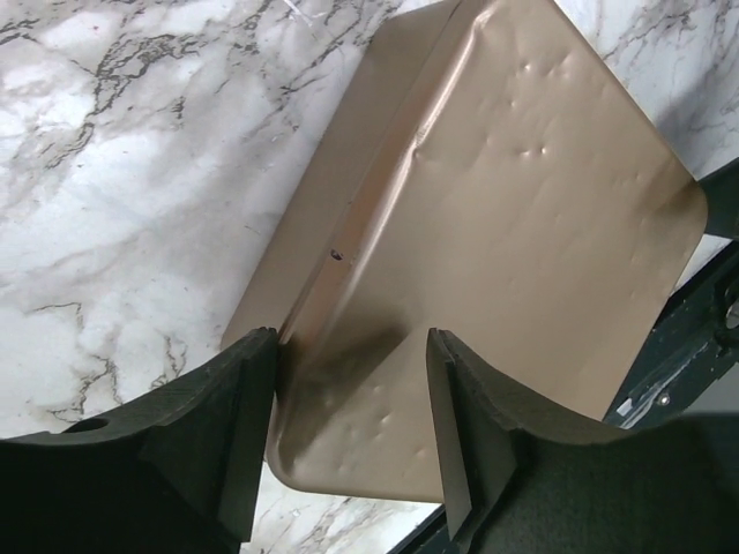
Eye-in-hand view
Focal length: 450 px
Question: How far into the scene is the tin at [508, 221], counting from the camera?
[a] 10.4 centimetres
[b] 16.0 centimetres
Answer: [b]

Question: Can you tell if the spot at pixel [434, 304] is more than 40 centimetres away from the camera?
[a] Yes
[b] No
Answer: [b]

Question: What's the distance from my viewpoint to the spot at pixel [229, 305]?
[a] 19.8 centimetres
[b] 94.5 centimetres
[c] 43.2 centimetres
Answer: [a]

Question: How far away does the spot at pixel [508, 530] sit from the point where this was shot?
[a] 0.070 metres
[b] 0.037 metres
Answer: [a]

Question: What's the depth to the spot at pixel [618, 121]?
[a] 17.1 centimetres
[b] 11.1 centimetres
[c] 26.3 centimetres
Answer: [a]

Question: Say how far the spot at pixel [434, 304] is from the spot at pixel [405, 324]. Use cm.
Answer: 1.3 centimetres

